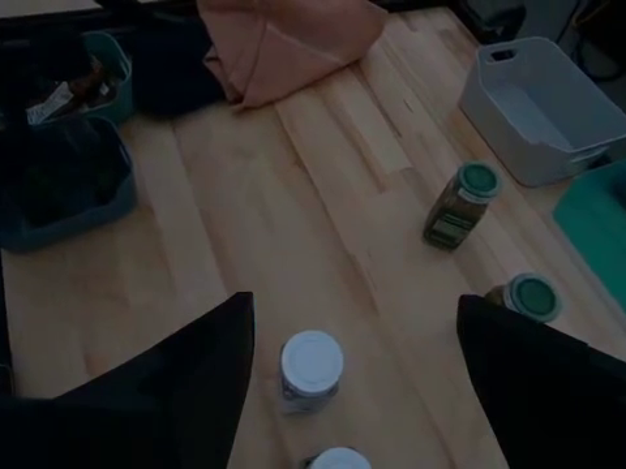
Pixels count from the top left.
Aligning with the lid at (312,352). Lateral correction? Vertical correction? Left 19 mm and down 130 mm.
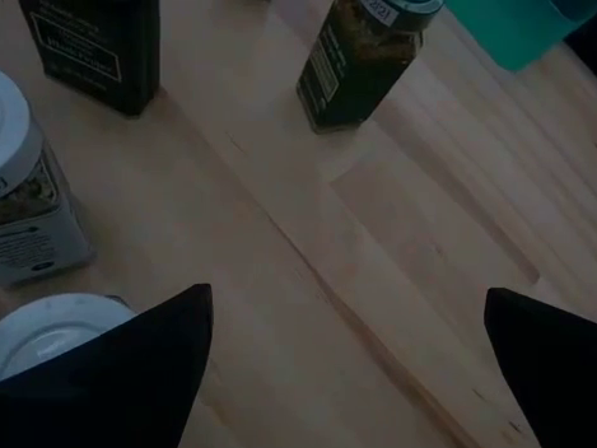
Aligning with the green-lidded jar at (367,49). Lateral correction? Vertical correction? Right 15 mm and up 68 mm.
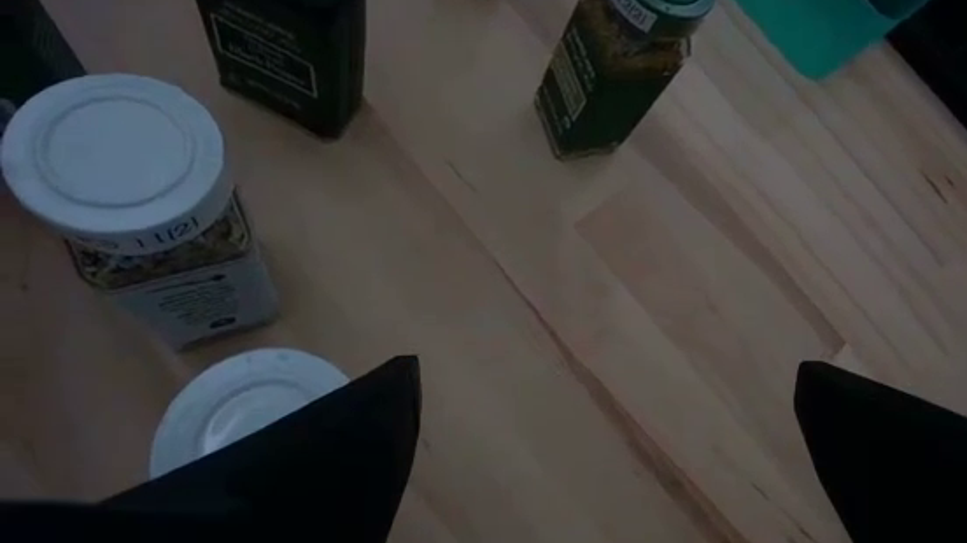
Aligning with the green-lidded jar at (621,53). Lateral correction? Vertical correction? Right 13 mm and up 61 mm.
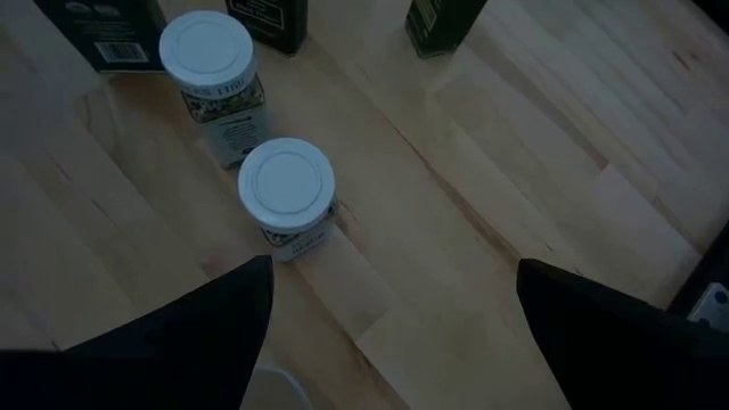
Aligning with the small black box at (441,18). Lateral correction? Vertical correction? Right 47 mm and up 92 mm.
